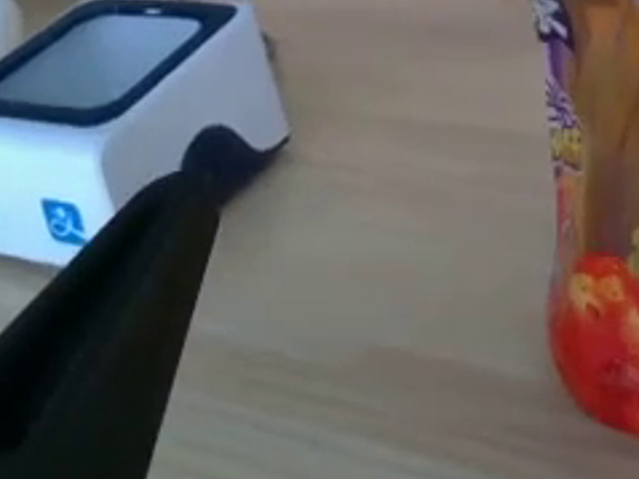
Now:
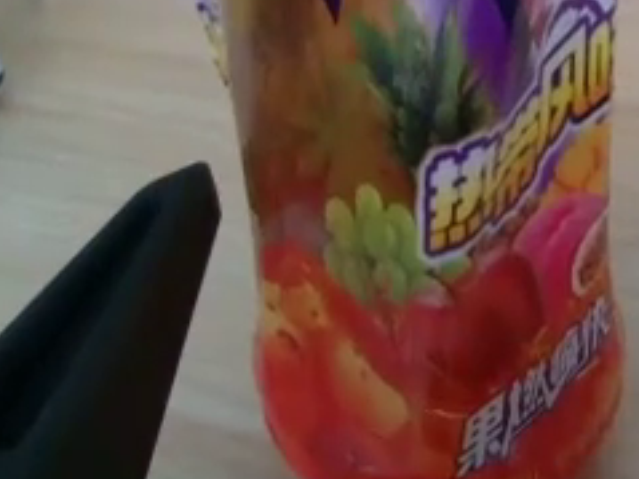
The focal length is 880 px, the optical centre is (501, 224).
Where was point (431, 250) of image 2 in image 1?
out of view
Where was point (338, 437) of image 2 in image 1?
[620, 367]
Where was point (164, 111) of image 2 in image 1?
[412, 163]
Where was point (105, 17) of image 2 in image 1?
[344, 88]
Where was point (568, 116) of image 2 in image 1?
out of view
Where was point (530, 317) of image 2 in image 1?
out of view
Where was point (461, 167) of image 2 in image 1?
out of view
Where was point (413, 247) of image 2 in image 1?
out of view
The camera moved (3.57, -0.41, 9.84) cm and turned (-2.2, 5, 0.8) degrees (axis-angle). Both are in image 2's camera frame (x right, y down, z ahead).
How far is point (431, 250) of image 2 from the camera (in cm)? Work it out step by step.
Match in image 1: out of view, so can't triangulate
Depth ≈ 10.9 cm
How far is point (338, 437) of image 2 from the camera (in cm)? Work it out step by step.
Match in image 1: (620, 367)
Lens distortion: small
Corrected for the turn = (620, 367) rotated by (2.2, -5, -0.8) degrees = (544, 330)
Shift in x = 544 - 338 = 206 px
Pixels from centre = 544 - 501 = 43 px
Depth = (focal length · move right - pixels from centre · move ahead) / shift = (880 · 3.57 - 43 · 9.84) / 206 = (3141.6 - 423.12) / 206 = 2718.48 / 206 = 13.2 cm
